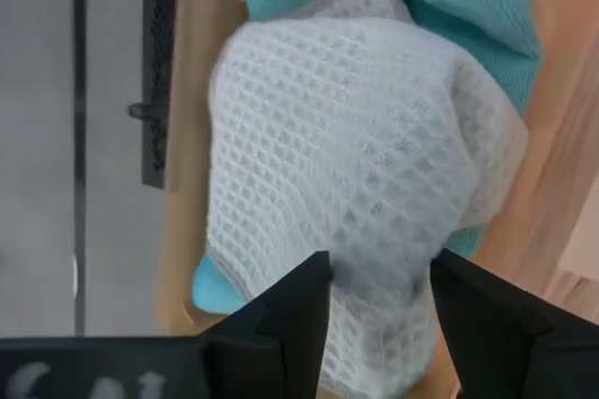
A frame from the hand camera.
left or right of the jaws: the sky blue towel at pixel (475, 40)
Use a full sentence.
The lateral correction needed for the sky blue towel at pixel (475, 40) is to the right.

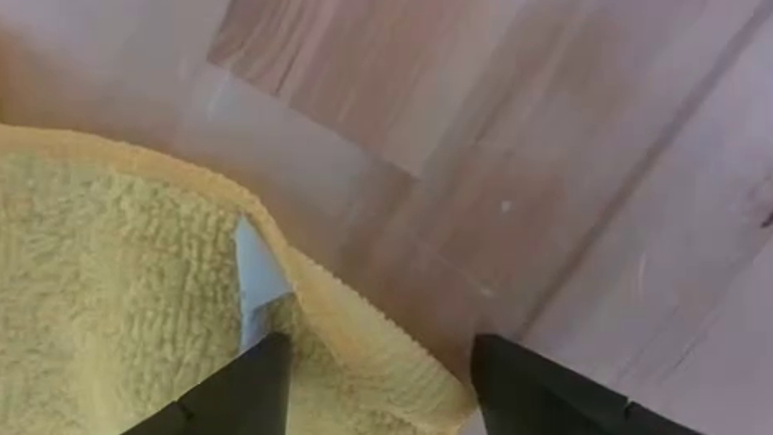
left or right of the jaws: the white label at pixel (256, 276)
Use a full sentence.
The lateral correction needed for the white label at pixel (256, 276) is to the left.

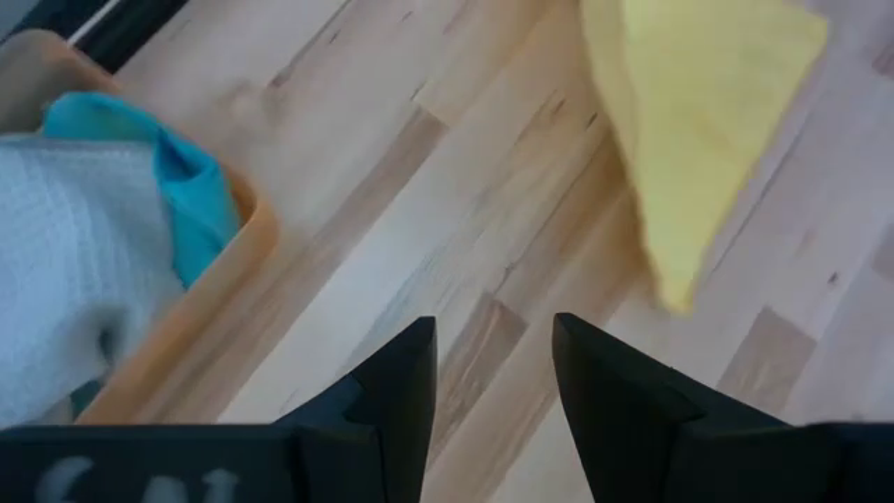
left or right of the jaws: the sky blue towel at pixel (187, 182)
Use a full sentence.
The lateral correction needed for the sky blue towel at pixel (187, 182) is to the left.

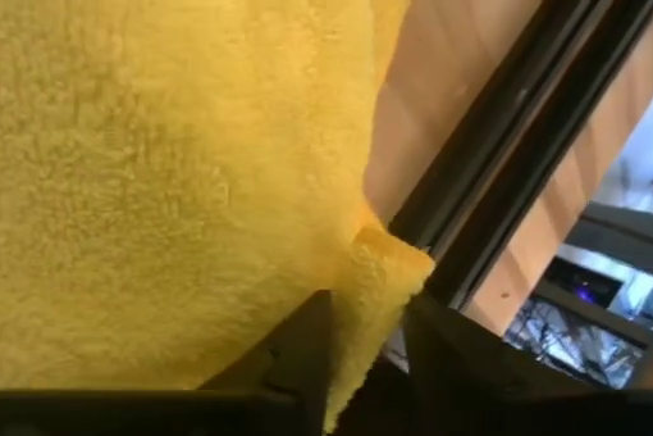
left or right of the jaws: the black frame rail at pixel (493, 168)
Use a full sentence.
The lateral correction needed for the black frame rail at pixel (493, 168) is to the right.

